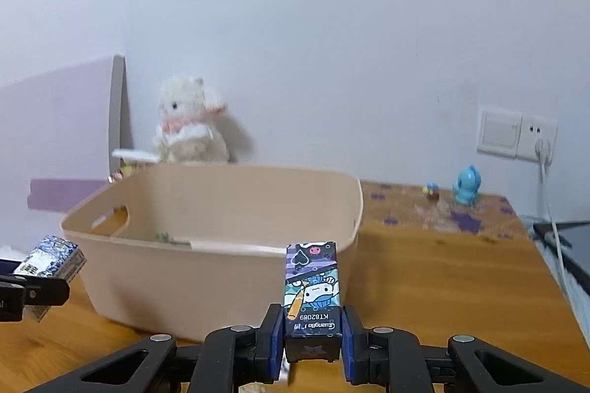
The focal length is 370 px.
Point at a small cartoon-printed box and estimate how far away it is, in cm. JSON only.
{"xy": [310, 305], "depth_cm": 13.2}
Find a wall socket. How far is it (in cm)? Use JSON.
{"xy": [534, 128], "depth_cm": 62.3}
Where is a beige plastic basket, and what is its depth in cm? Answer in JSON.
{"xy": [237, 216], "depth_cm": 47.9}
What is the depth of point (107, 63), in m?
0.685
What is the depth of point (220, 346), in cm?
8.6
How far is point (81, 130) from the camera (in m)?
0.736
